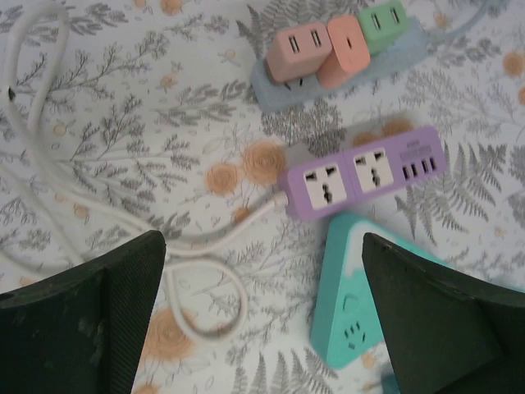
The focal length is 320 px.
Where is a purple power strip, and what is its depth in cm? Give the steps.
Pixel: (326, 185)
Edge pixels: (354, 148), (370, 197)
Span in pixels = sqrt((370 - 354)^2 + (197 - 148)^2) = 52 px
Physical span ≈ 4.7 cm
Distance from the camera = focal length * physical span / span in pixels = 320 * 4.7 / 52 = 28.9 cm
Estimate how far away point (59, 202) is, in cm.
26.2
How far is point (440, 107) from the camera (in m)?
0.344
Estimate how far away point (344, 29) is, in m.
0.245
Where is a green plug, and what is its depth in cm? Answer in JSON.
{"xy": [383, 22], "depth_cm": 24.8}
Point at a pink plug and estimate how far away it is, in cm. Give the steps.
Pixel: (349, 57)
Edge pixels: (328, 23), (348, 78)
Span in pixels = sqrt((348 - 328)^2 + (78 - 23)^2) = 59 px
Physical span ≈ 4.4 cm
Distance from the camera = focal length * physical span / span in pixels = 320 * 4.4 / 59 = 23.9 cm
